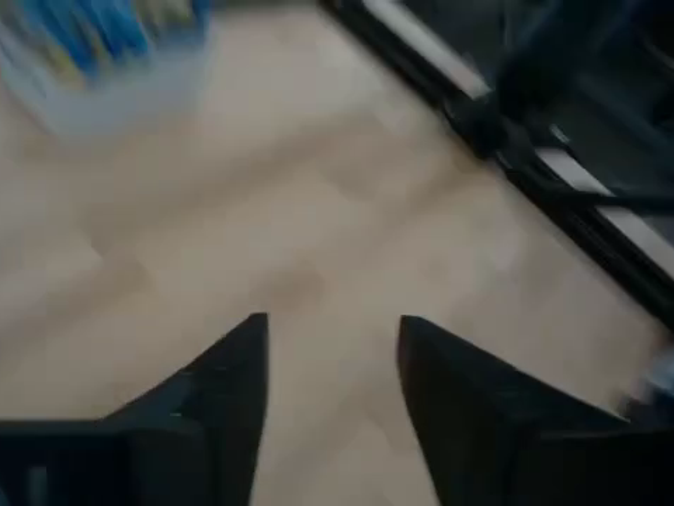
Q: Need to know the nearer one: the spot at (58, 409) or the spot at (162, 219).
A: spot at (58, 409)
Q: Please determine whether the spot at (277, 371) is closer to the camera than the spot at (604, 378). Answer yes or no.
A: yes
Q: The spot at (104, 260) closer than 240 mm to the lens? Answer yes or no.
A: no
Q: What distance separates the spot at (566, 316) from the camera, in mm? Just the number.
A: 579
